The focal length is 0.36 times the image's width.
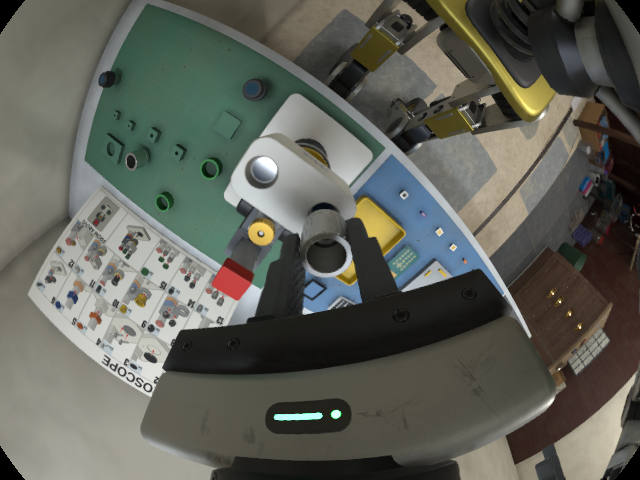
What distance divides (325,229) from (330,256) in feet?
0.10

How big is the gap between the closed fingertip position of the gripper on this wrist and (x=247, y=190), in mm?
72

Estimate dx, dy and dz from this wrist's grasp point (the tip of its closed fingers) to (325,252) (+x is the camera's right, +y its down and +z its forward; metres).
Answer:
(0.000, 0.010, 0.008)

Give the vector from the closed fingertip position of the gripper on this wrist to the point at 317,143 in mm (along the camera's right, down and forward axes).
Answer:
(-7, -134, 149)

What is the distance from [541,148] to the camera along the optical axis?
0.97 metres

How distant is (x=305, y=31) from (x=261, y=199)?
3.694ft

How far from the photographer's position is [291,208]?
17.6cm

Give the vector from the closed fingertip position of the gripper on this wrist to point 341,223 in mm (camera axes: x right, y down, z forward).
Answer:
(10, -10, -8)

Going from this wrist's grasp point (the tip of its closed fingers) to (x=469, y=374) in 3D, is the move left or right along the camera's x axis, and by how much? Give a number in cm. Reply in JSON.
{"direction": "right", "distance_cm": 2.8}

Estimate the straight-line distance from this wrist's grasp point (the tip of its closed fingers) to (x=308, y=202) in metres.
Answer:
0.04

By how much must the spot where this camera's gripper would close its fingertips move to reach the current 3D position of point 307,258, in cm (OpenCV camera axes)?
(-1.1, 1.2, -1.3)

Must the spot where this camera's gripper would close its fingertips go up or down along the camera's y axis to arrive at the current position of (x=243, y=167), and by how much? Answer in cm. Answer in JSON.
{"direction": "up", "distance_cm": 5.3}

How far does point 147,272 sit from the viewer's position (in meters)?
0.36

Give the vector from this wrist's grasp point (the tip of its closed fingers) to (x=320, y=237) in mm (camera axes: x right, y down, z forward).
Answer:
(-3, -1, -24)

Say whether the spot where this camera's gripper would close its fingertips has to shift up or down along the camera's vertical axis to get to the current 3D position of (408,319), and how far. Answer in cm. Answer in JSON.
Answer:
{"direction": "down", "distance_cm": 2.1}

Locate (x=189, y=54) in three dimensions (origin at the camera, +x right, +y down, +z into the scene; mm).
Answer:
(-208, -296, 238)

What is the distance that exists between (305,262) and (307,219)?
3.4 centimetres

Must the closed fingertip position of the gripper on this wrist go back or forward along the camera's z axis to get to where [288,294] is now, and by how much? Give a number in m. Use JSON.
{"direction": "back", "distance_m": 0.053}

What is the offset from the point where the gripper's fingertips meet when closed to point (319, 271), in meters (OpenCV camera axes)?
(-0.004, 0.020, -0.012)

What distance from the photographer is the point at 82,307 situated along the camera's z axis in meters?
0.25
